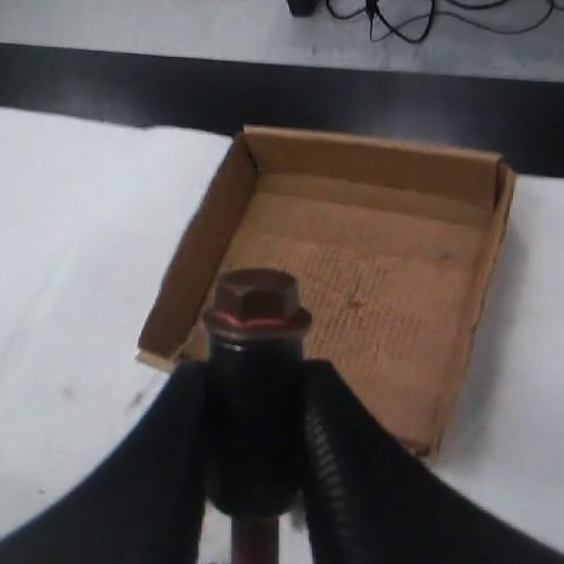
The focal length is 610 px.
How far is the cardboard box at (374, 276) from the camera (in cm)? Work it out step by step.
True size: about 16.6 cm
Endpoints: (194, 216), (480, 312)
Size in the image = sqrt((480 - 194)^2 + (312 - 216)^2) = 302 px
Depth = focal length * true size / size in the image = 610 * 16.6 / 302 = 33.5 cm
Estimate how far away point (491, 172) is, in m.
0.313
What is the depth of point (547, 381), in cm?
29.0
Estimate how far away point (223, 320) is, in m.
0.106
